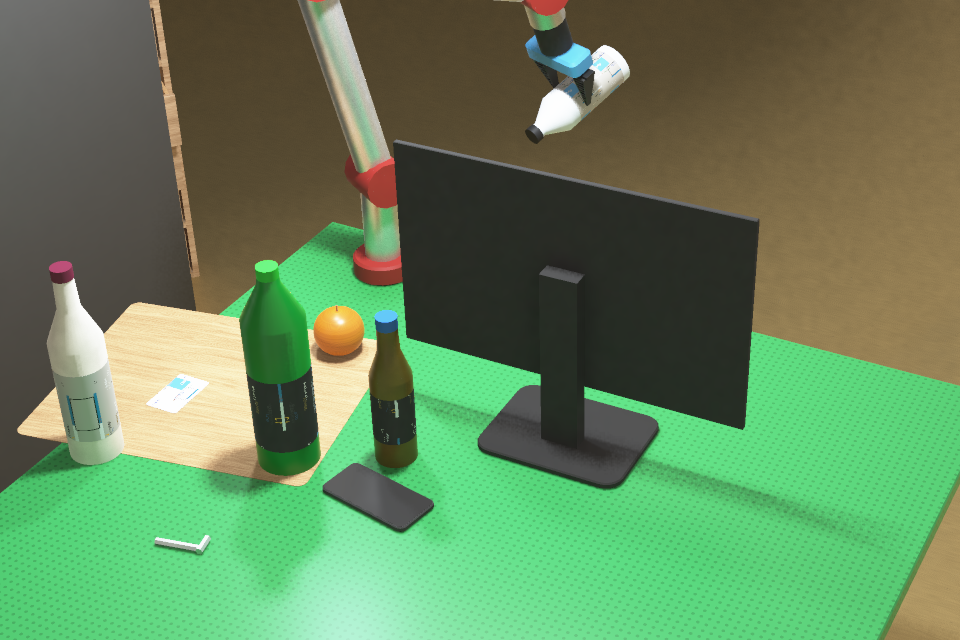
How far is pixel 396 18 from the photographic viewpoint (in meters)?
5.225

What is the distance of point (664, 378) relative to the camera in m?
2.164

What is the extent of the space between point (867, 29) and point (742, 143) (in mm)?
876

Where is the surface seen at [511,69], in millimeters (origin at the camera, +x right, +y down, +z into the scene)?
(94, -746, 4875)

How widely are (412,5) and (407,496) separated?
132.30 inches

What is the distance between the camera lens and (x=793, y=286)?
12.541 feet

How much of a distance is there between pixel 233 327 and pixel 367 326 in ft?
0.692

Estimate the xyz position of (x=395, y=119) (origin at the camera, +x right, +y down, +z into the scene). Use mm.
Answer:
(-238, -566, 4621)

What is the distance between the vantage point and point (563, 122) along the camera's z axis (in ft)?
8.828

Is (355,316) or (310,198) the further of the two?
(310,198)

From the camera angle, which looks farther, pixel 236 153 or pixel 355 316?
pixel 236 153

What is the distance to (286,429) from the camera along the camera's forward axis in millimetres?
2210

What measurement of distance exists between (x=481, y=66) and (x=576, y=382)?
2.826 metres

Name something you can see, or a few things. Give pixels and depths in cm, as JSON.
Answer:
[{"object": "phone", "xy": [378, 497], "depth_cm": 219.6}, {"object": "card", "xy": [177, 393], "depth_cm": 242.2}]

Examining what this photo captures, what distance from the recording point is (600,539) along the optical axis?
2123 mm

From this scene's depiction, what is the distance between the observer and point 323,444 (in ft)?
7.575

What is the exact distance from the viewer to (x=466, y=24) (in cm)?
516.7

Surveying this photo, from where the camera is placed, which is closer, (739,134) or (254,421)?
(254,421)
